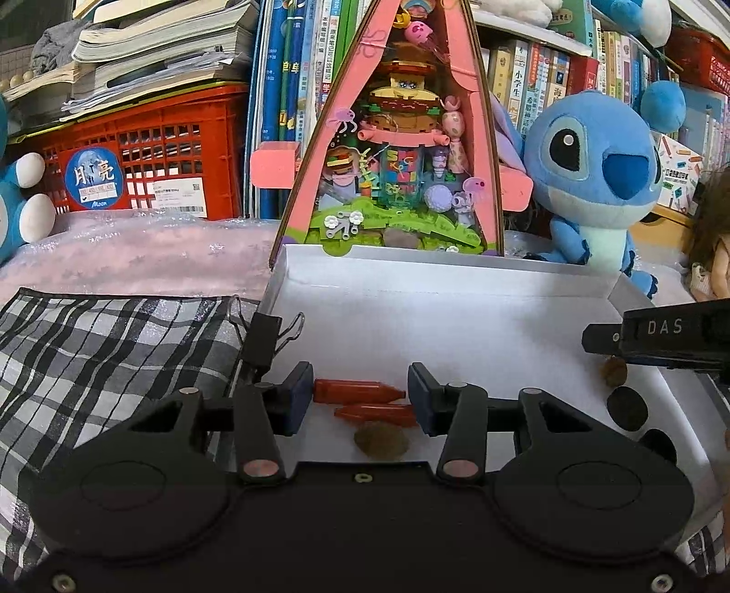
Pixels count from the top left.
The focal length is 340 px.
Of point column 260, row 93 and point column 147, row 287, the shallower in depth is point column 147, row 287.
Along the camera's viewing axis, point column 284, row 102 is 27.4 cm out.
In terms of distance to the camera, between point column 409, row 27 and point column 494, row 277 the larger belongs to point column 494, row 277.
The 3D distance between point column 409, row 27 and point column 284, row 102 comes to 15.2 cm.
